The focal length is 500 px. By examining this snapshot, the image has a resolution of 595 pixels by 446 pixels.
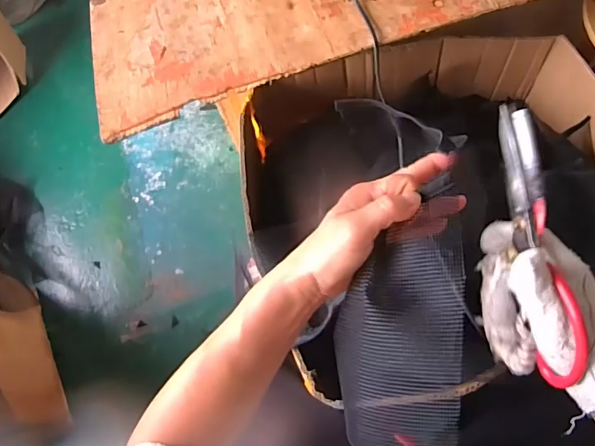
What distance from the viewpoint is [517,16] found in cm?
88.9

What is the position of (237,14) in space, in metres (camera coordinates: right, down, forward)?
(-0.076, -0.248, 0.558)

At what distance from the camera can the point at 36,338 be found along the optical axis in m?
1.13

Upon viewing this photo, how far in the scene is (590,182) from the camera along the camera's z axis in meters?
0.54

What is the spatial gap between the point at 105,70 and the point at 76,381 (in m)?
0.94

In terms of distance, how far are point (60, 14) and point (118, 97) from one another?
1.56m

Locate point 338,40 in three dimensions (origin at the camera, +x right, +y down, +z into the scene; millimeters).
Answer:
(44, -202, 525)

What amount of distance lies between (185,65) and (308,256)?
1.014ft

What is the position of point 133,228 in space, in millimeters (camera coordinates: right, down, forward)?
(-455, 25, 1329)

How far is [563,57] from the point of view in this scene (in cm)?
66.5

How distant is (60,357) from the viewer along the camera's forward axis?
121.0 centimetres

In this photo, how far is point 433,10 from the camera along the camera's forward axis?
1.725 ft

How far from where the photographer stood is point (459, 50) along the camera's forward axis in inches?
27.66

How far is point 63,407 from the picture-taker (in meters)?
1.14

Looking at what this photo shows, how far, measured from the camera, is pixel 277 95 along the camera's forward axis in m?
0.73
